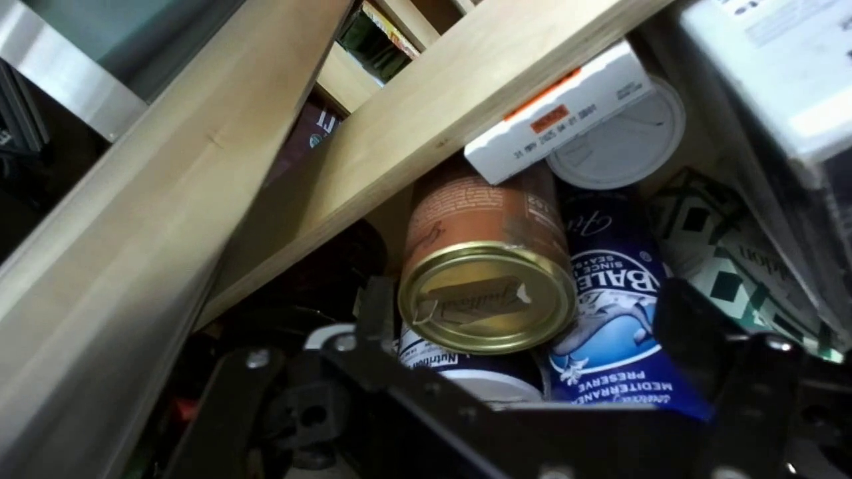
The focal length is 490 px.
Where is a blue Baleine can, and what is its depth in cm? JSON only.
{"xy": [610, 364], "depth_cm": 20.8}
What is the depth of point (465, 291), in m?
0.208
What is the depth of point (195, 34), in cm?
28.0
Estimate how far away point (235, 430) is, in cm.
8.7
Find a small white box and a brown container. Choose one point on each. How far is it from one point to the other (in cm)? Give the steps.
Small white box: at (608, 84), depth ≈ 17.5 cm
Brown container: at (486, 285), depth ≈ 20.5 cm
Gap across the image ≈ 8.5 cm
Depth gap = 20.5 − 17.5 = 3.0 cm
Straight-line distance = √(gap across the image² + depth gap²) = √(8.5² + 3.0²) = 9.0 cm
